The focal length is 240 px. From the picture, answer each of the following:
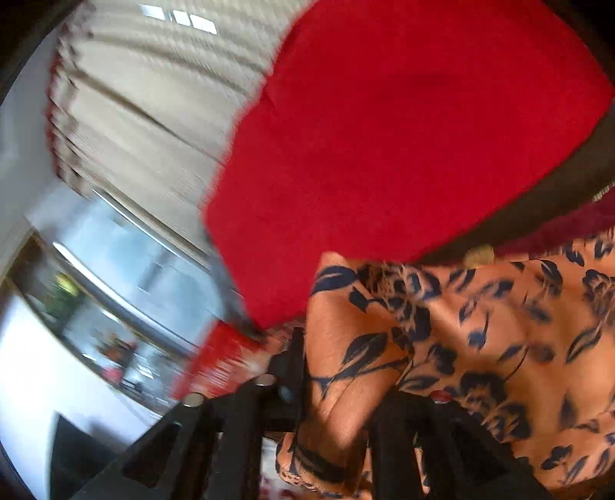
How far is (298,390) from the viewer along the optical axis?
0.250 feet

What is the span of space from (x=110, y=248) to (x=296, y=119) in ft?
4.275

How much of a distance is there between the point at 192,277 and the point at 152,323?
0.366 m

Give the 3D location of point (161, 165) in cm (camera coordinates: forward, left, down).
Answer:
(84.8, 67.5, -46.6)

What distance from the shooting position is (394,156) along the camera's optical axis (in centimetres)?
28.9

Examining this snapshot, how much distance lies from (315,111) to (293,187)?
159mm

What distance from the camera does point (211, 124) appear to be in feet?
2.266

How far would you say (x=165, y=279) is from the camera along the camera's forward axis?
118.2cm

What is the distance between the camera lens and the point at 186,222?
1.100 m

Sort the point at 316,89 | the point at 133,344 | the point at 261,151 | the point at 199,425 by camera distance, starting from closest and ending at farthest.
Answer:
the point at 199,425 → the point at 316,89 → the point at 261,151 → the point at 133,344

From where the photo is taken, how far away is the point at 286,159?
1.458 feet

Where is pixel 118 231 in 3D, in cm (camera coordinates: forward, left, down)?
(105.6, 113.7, -21.9)

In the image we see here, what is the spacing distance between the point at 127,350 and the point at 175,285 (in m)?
0.593

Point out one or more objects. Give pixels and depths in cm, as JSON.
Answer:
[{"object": "cream curtain", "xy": [146, 100], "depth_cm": 59.2}]

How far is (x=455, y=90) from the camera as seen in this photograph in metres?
0.191

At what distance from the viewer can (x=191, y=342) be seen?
1190 millimetres

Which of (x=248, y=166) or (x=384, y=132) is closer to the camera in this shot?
(x=384, y=132)

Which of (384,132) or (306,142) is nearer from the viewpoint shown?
(384,132)
